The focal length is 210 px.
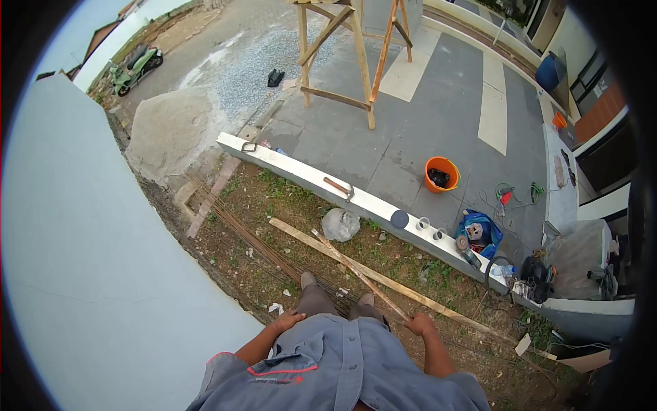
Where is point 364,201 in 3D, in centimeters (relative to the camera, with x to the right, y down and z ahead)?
(24.5, -10.1, 123.4)

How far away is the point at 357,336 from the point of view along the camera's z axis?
0.35 metres

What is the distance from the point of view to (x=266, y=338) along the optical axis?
0.51m

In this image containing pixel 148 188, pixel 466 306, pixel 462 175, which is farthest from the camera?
pixel 148 188

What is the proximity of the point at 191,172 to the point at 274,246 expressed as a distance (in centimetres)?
139.2

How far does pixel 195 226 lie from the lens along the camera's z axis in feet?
5.22

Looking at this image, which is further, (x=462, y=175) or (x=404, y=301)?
(x=462, y=175)

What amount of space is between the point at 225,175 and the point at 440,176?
1.80m

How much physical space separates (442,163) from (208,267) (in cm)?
196.4

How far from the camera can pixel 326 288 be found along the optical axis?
1.43 metres

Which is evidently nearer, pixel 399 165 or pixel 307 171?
pixel 307 171

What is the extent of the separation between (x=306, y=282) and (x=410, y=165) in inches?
49.89

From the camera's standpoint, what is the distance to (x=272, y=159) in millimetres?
1354

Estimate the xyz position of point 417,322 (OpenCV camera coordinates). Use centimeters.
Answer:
(31.1, 34.3, 58.5)

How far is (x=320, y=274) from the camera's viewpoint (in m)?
1.46

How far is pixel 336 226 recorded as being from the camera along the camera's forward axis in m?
1.35

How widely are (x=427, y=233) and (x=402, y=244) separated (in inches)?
13.41

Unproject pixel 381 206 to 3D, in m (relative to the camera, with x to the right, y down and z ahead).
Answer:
(0.346, -0.071, 1.218)

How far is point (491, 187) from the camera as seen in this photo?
4.853 feet

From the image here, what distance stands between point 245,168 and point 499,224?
7.543ft

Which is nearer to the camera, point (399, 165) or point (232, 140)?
point (232, 140)

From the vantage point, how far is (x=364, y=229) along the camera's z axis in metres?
1.50

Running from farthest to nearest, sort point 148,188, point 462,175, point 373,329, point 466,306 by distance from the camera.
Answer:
point 148,188
point 462,175
point 466,306
point 373,329
